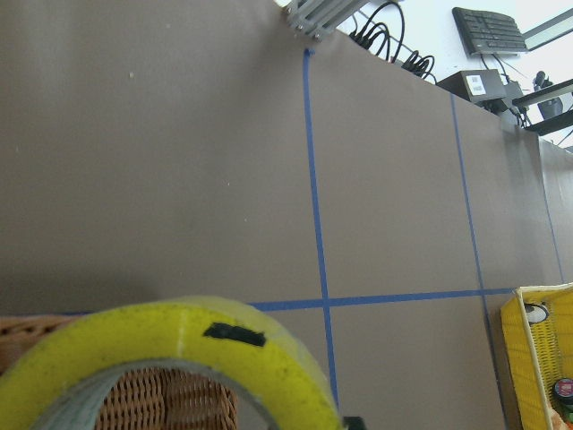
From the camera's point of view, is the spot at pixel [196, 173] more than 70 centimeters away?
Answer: nope
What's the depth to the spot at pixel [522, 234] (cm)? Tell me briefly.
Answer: The estimated depth of the spot at pixel [522, 234] from the camera is 92.5 centimeters.
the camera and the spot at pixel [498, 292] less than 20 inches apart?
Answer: nope
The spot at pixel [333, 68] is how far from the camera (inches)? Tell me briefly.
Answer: The estimated depth of the spot at pixel [333, 68] from the camera is 24.5 inches.
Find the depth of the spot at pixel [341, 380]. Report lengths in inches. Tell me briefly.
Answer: The camera is separated from the spot at pixel [341, 380] by 20.0 inches.
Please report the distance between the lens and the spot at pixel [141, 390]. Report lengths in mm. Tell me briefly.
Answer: Along the camera's viewing axis, the spot at pixel [141, 390] is 348 millimeters out.
